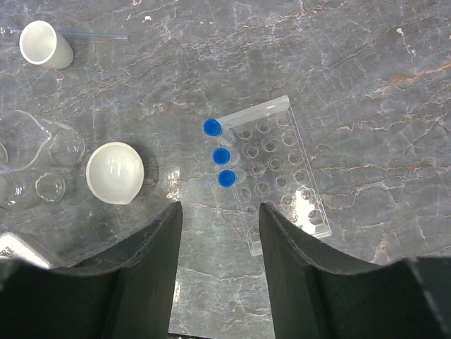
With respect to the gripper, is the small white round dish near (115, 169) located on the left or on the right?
Easy: left.
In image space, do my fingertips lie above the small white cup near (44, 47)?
Nope.
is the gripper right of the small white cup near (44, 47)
yep
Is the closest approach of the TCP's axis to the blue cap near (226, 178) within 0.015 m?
nope
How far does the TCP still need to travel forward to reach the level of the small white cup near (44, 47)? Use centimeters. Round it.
Estimated 22 cm.
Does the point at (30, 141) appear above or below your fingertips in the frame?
In the frame, the point at (30, 141) is above the fingertips.
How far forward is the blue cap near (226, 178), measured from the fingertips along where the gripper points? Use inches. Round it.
2 in forward.
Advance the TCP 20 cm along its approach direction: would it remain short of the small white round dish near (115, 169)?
nope
